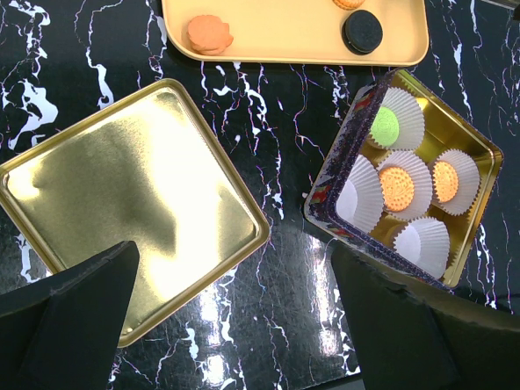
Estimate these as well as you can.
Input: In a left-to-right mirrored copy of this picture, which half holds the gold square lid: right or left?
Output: Right.
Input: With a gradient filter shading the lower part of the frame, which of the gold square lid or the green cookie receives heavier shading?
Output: The gold square lid.
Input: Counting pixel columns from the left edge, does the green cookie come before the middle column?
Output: No.
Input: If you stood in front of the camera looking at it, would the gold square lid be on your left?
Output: No.
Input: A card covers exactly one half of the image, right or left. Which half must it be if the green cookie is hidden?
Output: Right.
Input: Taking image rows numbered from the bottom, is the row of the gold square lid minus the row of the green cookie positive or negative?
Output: Negative.
